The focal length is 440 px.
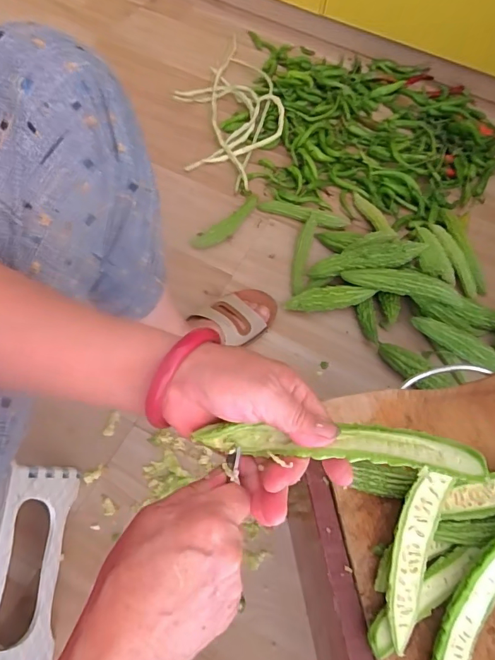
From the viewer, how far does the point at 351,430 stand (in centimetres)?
27.6

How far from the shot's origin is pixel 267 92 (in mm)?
932

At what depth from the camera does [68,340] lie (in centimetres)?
28.4

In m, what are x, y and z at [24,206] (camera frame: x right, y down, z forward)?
(-0.173, -0.096, 0.344)

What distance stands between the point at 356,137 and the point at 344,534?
2.641ft

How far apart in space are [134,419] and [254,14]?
1.027 meters

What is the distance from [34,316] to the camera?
0.284 metres

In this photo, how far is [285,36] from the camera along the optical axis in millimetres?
1069

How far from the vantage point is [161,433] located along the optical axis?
654 millimetres

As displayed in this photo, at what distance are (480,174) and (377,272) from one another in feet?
1.233

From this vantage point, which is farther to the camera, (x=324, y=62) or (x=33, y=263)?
(x=324, y=62)

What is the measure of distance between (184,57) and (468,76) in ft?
2.130

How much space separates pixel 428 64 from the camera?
38.79 inches

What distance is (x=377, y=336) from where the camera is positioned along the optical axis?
722 mm

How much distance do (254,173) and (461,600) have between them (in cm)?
77.6

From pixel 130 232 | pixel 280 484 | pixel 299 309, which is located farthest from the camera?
pixel 299 309

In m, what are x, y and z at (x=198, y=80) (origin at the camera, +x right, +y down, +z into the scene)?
(-0.110, -0.563, 0.993)

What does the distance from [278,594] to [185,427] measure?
40.8cm

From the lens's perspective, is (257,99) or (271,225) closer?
(271,225)

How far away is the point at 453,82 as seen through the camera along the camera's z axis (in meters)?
0.984

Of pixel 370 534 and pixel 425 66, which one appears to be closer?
pixel 370 534

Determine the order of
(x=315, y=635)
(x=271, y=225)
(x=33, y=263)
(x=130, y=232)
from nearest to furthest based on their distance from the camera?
(x=33, y=263) → (x=130, y=232) → (x=315, y=635) → (x=271, y=225)

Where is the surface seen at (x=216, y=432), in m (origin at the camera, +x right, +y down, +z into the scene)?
(-0.019, 0.064, 0.275)
